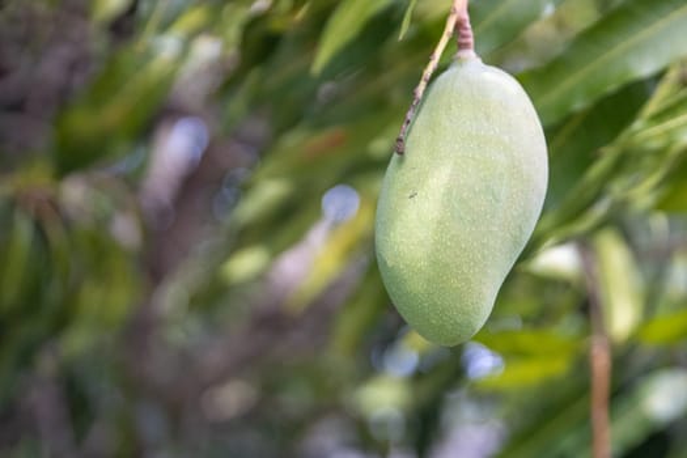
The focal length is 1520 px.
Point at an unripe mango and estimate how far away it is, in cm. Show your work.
Location: (459, 199)
Endpoints: (425, 338), (493, 68)
Size in pixels = √((493 - 425)² + (338 - 68)²) = 278 px
Actual size ≈ 12.0 cm
Depth = focal length × actual size / size in pixels = 1520 × 12.0 / 278 = 65.6 cm
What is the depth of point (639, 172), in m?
0.857
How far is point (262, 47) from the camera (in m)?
0.919
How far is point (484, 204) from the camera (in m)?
0.654
